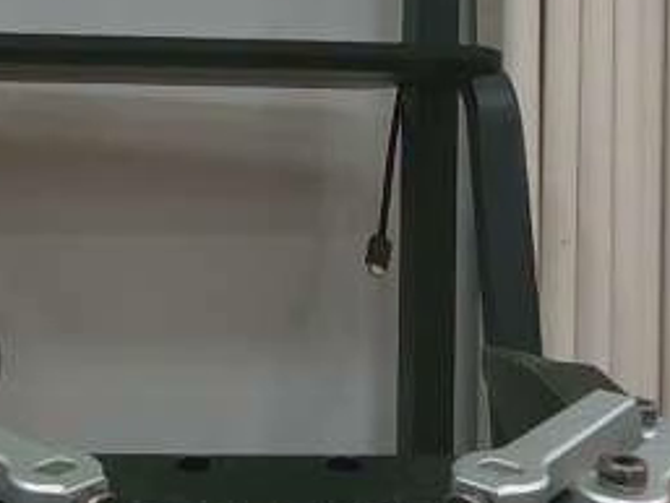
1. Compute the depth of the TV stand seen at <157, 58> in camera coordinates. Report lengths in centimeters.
69.4 centimeters
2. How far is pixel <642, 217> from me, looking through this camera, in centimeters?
102.0 centimeters
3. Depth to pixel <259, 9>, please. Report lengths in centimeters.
101.1 centimeters
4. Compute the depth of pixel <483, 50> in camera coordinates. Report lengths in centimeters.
76.4 centimeters
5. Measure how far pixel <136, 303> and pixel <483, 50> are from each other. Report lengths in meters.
0.437 meters
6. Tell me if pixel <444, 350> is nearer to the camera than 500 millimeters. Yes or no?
No
